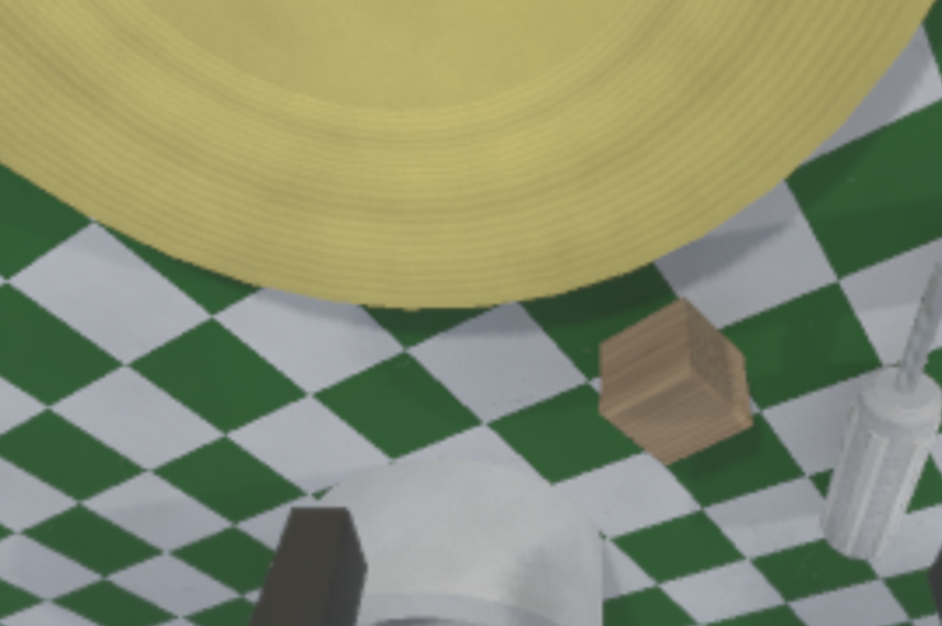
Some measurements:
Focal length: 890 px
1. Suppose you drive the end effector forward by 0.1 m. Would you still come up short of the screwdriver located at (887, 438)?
Nope
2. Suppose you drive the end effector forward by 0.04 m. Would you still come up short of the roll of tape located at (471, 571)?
Yep
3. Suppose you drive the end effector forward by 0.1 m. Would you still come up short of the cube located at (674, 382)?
Nope
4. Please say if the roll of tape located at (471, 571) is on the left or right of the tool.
To grasp the roll of tape located at (471, 571), the jaws have to slide left.
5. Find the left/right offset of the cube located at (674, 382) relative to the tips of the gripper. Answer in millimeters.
The left/right displacement of the cube located at (674, 382) relative to the tool tip is 12 mm to the right.
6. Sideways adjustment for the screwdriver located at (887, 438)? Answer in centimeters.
Laterally, the screwdriver located at (887, 438) lies away from the gripper tips by 7.2 cm to the right.
